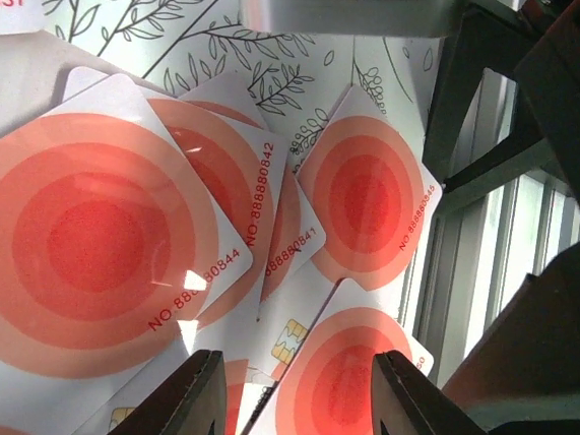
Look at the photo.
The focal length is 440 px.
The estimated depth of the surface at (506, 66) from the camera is 13 centimeters.
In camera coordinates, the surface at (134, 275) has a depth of 10 centimeters.
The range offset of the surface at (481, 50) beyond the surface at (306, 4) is 6 centimeters.
